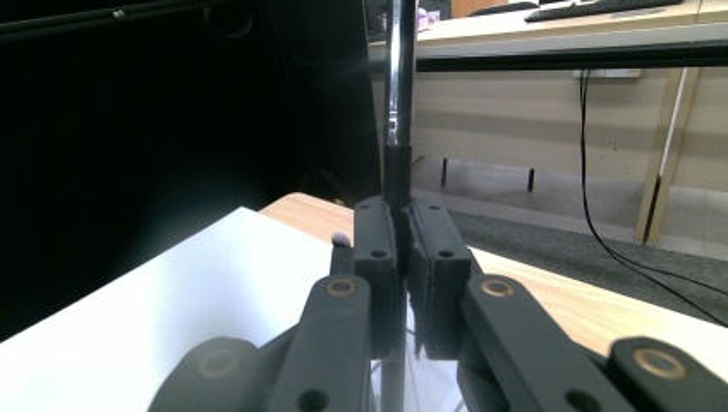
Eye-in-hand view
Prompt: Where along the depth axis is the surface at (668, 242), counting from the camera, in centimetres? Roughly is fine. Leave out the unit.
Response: 125

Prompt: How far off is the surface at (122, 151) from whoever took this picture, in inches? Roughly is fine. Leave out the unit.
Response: 34

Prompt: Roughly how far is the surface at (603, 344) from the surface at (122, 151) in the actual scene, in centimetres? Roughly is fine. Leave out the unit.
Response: 97

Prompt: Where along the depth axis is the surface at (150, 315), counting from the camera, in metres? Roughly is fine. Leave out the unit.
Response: 0.42

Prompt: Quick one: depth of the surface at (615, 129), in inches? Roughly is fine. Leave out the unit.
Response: 45

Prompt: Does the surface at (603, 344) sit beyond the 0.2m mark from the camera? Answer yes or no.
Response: Yes.

